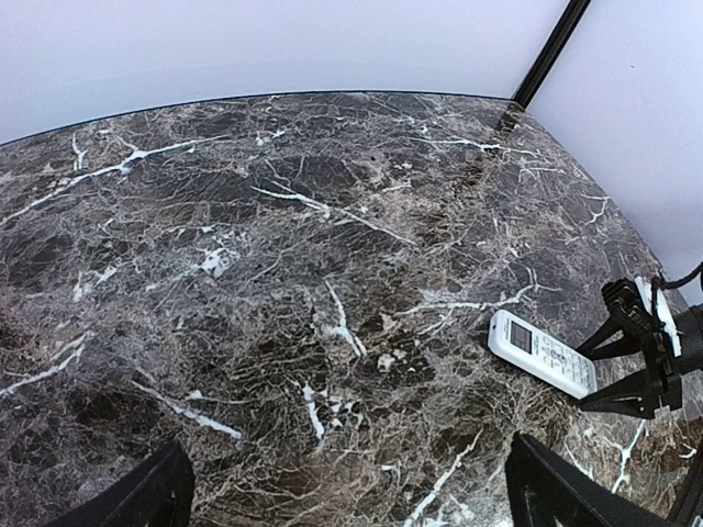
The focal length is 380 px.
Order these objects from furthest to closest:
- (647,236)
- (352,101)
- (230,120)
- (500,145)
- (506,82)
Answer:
1. (506,82)
2. (647,236)
3. (500,145)
4. (352,101)
5. (230,120)

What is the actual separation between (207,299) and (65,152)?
25.2 centimetres

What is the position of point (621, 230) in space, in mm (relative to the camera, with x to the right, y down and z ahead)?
(489, -61, 535)

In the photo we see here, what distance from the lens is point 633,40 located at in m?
0.503

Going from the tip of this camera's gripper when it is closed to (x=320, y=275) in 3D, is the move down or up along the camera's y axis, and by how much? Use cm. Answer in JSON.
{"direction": "up", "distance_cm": 4.6}

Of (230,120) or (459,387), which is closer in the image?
(459,387)

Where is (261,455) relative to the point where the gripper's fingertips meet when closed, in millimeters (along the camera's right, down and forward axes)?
(-55, 71, 130)

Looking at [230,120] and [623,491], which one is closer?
[623,491]

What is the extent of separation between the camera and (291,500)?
0.210 metres

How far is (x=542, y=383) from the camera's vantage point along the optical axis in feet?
1.019

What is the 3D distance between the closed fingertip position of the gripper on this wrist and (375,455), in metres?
0.170

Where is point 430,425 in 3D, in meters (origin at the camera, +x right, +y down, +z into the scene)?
(0.066, 0.122, 0.264)

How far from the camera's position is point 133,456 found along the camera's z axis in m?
0.196

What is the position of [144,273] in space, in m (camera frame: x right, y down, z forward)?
(-0.158, 0.007, 0.273)

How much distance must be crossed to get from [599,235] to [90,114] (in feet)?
2.441

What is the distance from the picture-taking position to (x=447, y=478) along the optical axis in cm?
24.1

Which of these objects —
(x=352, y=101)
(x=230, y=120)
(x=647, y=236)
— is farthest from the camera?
(x=647, y=236)

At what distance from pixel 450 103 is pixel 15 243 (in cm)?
65.1

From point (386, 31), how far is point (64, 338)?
0.560 meters

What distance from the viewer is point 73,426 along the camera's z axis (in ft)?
0.631

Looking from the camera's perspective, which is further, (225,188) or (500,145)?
(500,145)

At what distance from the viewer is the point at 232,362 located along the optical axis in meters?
0.254

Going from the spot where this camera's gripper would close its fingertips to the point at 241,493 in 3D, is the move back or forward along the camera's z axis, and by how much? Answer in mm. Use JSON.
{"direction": "forward", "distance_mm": 111}

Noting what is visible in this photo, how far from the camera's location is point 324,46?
0.474m

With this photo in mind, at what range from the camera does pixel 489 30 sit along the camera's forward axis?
1.867 feet

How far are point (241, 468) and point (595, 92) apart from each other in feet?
2.913

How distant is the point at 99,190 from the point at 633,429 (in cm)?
61.0
